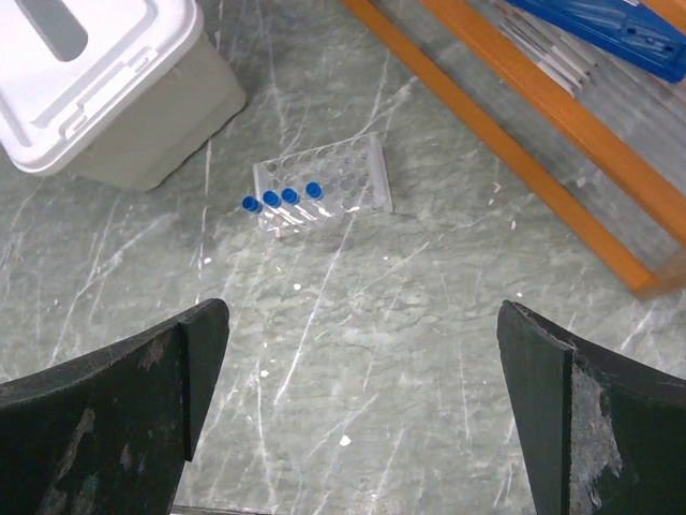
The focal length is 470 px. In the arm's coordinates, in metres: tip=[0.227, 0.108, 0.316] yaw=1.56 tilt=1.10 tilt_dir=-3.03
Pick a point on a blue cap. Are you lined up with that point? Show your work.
Blue cap: at (315, 192)
Spot straight below the gripper: (446, 342)
Gap right in the image ≈ -0.105 m
Gap up in the image ≈ 0.129 m
Image right, in the arm's axes = (cos(yaw), sin(yaw)) = (cos(1.56), sin(1.56)) = (0.011, 1.000)
Image up, in the arm's axes = (-sin(yaw), cos(yaw)) = (-1.000, 0.011)
Move = gap right · image right + gap up · image up = -0.105 · (0.011, 1.000) + 0.129 · (-1.000, 0.011) = (-0.130, -0.104) m
Target = tip + move = (0.227, 0.108) + (-0.130, -0.104) = (0.097, 0.004) m
Distance to move = √((-0.130)² + (-0.104)²) = 0.166 m
Lined up (within 0.02 m)? 0.166 ≥ 0.02, so no
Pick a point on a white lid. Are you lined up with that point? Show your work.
White lid: at (57, 59)
Spot straight below the gripper: (446, 342)
Gap right in the image ≈ -0.324 m
Gap up in the image ≈ 0.244 m
Image right, in the arm's axes = (cos(yaw), sin(yaw)) = (cos(1.56), sin(1.56)) = (0.011, 1.000)
Image up, in the arm's axes = (-sin(yaw), cos(yaw)) = (-1.000, 0.011)
Move = gap right · image right + gap up · image up = -0.324 · (0.011, 1.000) + 0.244 · (-1.000, 0.011) = (-0.248, -0.321) m
Target = tip + move = (0.227, 0.108) + (-0.248, -0.321) = (-0.021, -0.213) m
Distance to move = √((-0.248)² + (-0.321)²) = 0.406 m
Lined up (within 0.02 m)? 0.406 ≥ 0.02, so no
